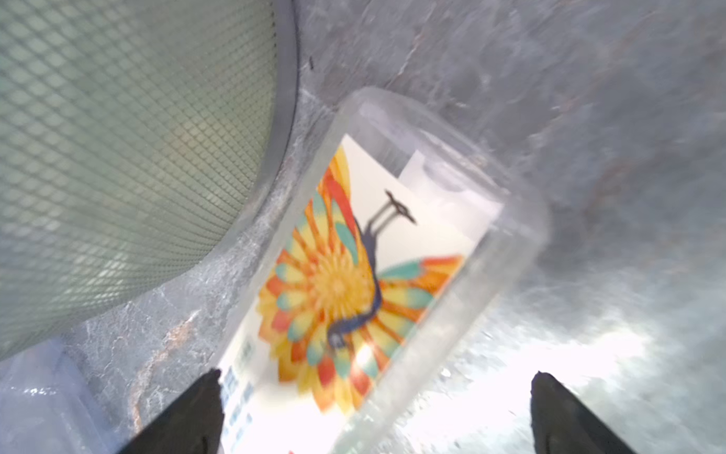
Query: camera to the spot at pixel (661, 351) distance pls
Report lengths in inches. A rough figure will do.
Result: I'd say 5 in.
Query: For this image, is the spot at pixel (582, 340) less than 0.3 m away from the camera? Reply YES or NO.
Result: YES
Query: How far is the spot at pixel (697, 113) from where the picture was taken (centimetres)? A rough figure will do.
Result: About 10 cm from the camera.
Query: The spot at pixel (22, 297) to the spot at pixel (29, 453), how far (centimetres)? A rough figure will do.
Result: My estimate is 20 cm.
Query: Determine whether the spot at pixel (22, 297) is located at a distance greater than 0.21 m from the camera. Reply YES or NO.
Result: NO
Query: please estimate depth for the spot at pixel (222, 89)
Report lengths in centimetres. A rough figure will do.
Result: The depth is 12 cm.
